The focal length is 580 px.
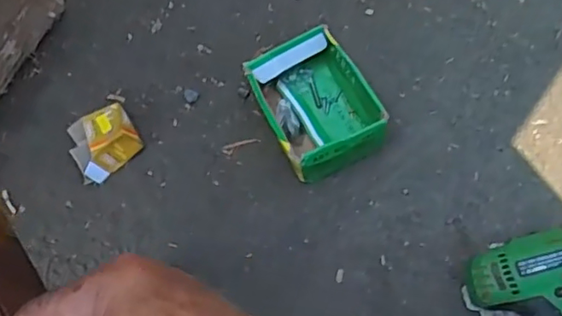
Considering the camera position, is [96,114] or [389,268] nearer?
[389,268]

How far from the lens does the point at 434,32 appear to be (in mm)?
655

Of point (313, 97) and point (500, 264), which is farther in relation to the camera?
point (313, 97)

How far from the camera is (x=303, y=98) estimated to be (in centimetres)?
63.7

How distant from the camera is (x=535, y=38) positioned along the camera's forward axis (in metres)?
0.640

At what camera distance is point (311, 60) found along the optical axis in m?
0.639

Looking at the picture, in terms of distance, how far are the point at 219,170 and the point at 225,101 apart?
0.271ft

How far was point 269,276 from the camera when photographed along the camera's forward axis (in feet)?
1.942

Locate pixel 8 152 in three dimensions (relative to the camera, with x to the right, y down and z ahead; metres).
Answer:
(-0.316, -0.006, 0.671)

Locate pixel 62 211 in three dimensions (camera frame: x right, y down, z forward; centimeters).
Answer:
(-24.2, 5.9, 64.2)

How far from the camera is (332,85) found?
2.078ft

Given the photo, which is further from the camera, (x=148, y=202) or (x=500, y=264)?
(x=148, y=202)

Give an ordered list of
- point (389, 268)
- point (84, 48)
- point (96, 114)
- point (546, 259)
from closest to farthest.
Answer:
1. point (546, 259)
2. point (389, 268)
3. point (96, 114)
4. point (84, 48)

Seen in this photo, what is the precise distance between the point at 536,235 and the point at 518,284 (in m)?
0.056

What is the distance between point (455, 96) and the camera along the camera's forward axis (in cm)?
62.7

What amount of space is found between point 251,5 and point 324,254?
1.021 feet

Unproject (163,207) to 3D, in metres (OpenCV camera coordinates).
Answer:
(-0.128, 0.053, 0.629)

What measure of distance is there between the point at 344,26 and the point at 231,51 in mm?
134

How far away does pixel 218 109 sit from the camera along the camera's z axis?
654 mm

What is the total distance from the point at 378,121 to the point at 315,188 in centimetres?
10.2

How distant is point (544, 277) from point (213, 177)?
0.340m

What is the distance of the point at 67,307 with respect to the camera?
20.2 cm

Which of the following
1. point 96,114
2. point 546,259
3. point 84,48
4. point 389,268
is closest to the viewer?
point 546,259
